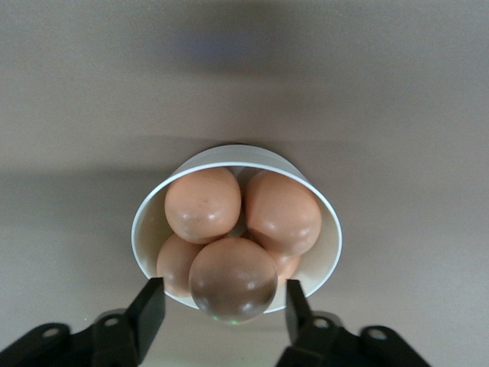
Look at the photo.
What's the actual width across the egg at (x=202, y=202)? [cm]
About 4.1 centimeters.
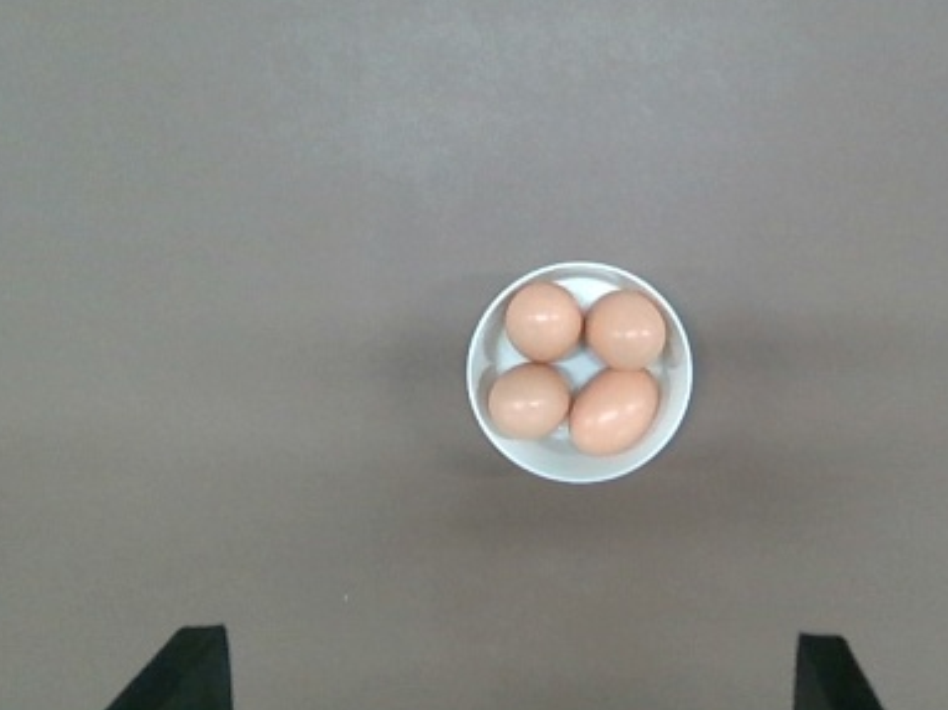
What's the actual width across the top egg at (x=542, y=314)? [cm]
About 4.2 centimeters.
